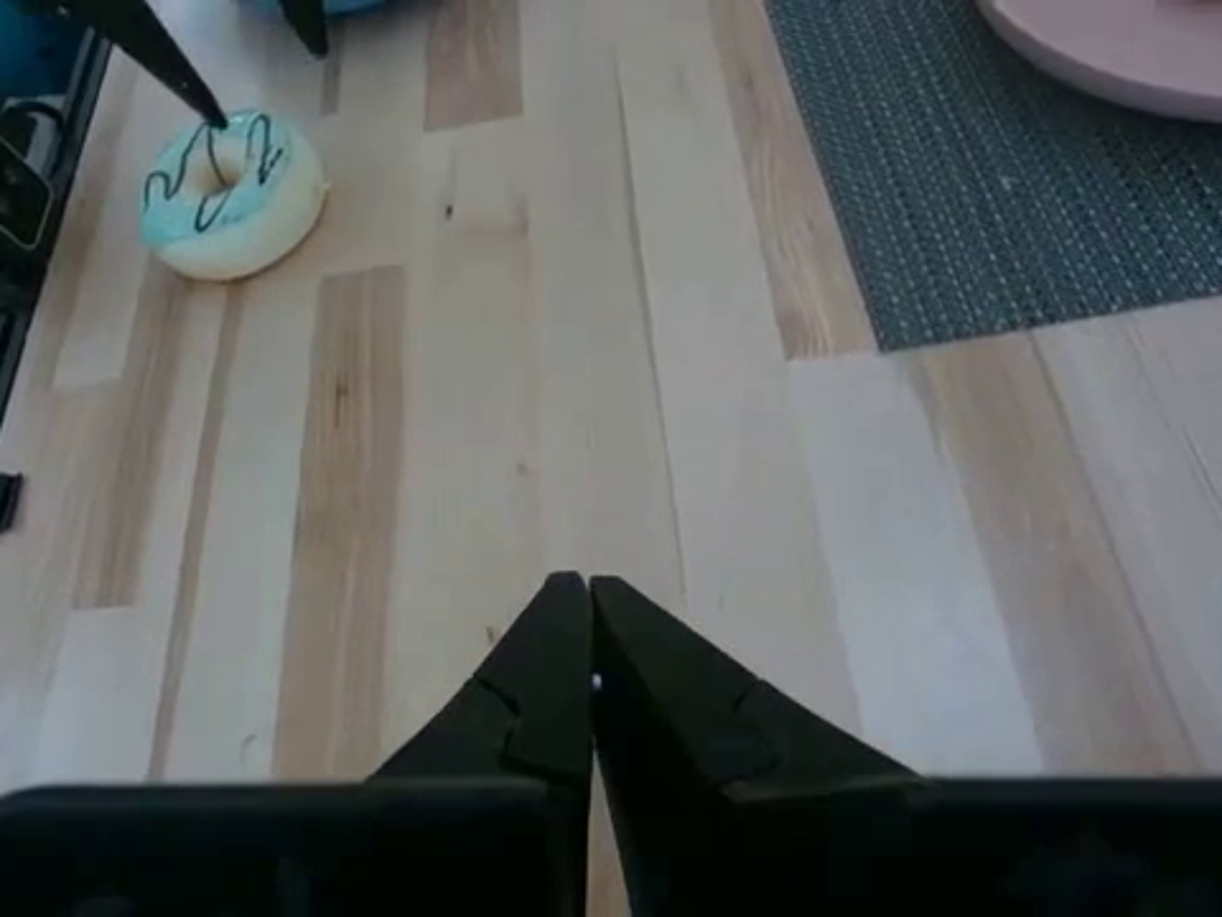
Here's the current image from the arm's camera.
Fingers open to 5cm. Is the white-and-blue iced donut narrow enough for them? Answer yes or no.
No.
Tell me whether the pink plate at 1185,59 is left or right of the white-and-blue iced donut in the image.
right
